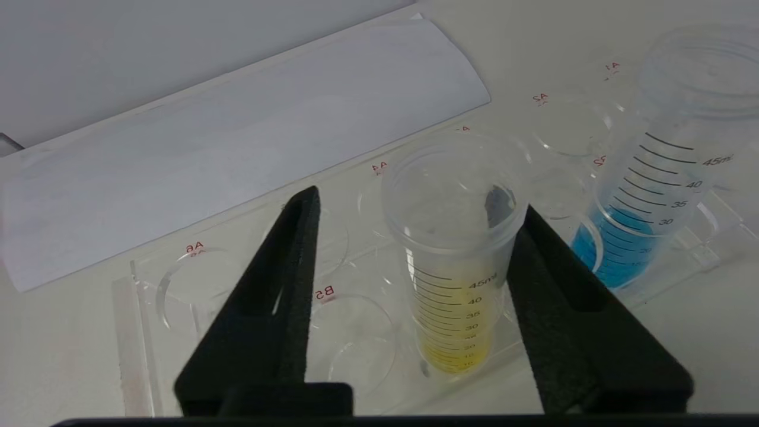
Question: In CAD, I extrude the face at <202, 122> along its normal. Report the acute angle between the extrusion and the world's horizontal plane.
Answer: Approximately 89°.

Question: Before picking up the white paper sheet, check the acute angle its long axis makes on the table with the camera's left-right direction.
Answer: Approximately 25°.

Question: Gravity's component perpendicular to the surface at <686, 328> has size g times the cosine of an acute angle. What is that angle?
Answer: Approximately 0°.

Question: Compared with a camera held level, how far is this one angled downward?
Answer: Approximately 62°.

